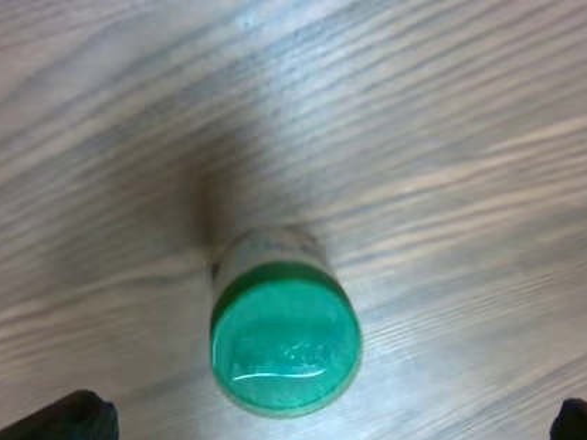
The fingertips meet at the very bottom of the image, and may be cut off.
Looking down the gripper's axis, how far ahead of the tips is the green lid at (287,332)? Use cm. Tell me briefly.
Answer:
Around 8.9 cm forward.
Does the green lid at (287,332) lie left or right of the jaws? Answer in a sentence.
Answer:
For the green lid at (287,332), it's left.
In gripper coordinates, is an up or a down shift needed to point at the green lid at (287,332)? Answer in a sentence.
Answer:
Shift down.
